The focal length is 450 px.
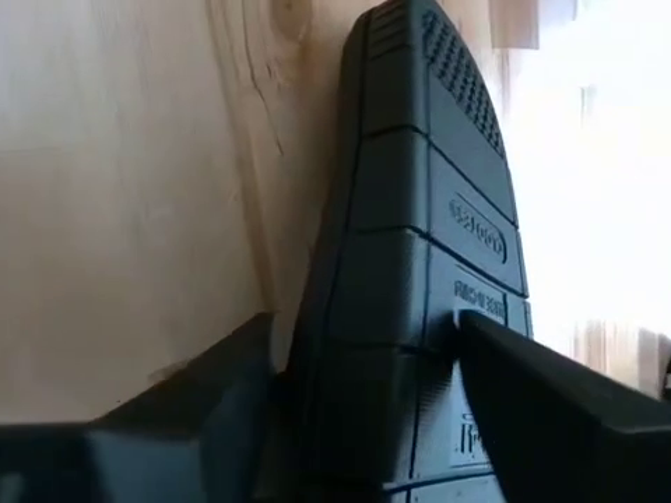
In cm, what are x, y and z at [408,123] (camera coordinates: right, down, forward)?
(1.8, -3.2, 11.2)

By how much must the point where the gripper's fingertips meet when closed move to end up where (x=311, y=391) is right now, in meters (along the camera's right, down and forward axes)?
(-0.015, 0.011, -0.014)

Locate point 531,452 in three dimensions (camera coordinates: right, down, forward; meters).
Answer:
(0.032, 0.033, 0.074)

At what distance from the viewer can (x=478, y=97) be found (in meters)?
0.154

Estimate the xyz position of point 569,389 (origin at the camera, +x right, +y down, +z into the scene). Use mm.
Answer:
(35, 20, 67)

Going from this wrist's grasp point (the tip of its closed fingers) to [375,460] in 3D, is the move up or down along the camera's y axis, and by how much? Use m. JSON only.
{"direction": "down", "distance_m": 0.020}

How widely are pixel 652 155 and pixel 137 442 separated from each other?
40.8cm

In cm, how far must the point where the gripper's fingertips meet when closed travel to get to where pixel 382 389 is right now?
2.2

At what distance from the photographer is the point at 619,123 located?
30.2 centimetres

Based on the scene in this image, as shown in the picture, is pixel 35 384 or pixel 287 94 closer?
pixel 35 384

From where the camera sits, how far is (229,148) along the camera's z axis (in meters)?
0.134

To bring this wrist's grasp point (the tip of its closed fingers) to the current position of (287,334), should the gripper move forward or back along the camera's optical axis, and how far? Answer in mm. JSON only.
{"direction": "forward", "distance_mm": 43}

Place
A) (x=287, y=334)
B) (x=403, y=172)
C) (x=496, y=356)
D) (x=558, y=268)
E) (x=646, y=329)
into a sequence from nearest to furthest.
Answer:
(x=496, y=356), (x=403, y=172), (x=287, y=334), (x=558, y=268), (x=646, y=329)

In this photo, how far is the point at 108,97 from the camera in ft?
0.368

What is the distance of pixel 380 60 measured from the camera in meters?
0.126

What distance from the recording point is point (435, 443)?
93 millimetres

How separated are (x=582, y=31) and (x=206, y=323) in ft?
0.867

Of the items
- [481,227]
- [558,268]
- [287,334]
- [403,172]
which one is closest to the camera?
[403,172]

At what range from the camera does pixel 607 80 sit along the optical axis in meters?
0.286

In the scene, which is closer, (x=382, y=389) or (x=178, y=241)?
(x=382, y=389)

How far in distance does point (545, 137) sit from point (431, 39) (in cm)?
14.2

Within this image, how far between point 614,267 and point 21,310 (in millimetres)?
347

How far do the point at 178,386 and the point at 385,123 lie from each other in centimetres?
8.0

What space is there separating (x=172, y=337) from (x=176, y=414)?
7.2cm

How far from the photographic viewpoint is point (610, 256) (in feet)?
1.031

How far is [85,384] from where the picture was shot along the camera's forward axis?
0.379 feet

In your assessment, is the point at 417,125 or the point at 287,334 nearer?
the point at 417,125
